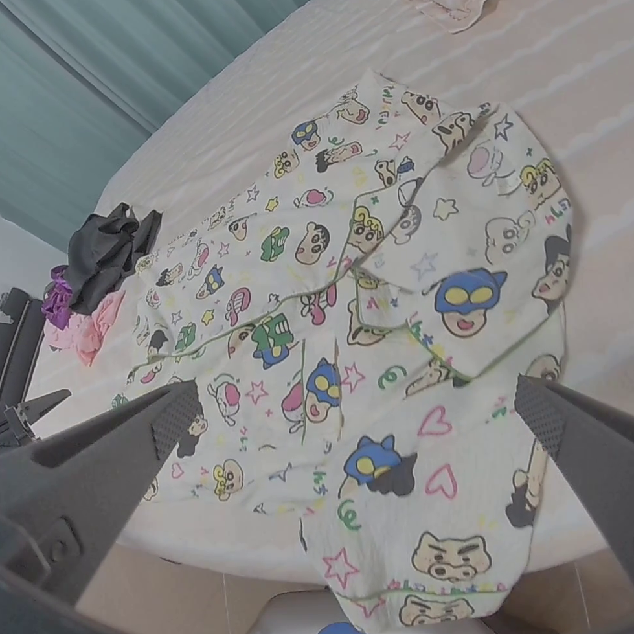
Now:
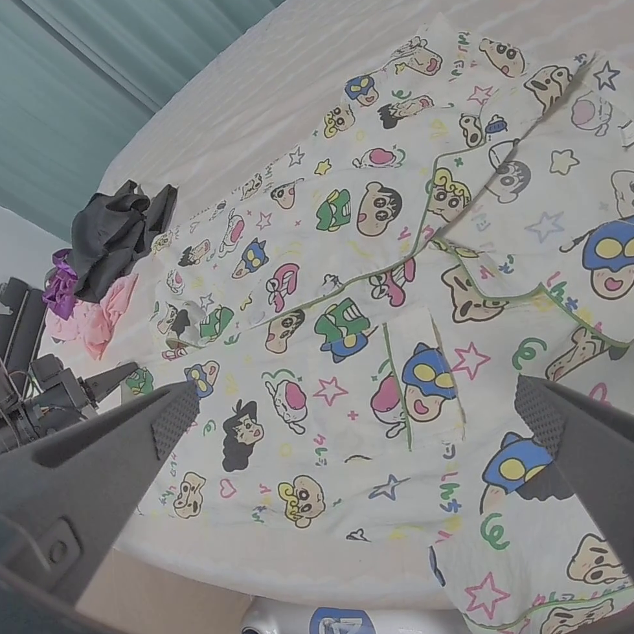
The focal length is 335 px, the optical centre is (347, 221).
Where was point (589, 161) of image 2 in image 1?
[467, 210]
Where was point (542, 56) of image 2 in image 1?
[457, 104]
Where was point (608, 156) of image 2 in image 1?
[486, 205]
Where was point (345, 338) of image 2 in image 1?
[273, 348]
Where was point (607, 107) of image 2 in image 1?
[498, 155]
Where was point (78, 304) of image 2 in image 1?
[72, 316]
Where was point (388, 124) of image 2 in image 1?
[322, 168]
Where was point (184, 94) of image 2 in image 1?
[177, 119]
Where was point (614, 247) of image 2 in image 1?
[461, 294]
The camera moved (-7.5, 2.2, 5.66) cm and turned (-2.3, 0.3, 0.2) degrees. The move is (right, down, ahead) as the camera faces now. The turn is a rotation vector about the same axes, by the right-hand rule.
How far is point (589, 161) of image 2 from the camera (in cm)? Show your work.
In image 1: (467, 210)
Lens distortion: too large to triangulate
Depth ≈ 20.7 cm
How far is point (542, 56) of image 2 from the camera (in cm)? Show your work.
In image 1: (457, 104)
Lens distortion: too large to triangulate
Depth ≈ 28.7 cm
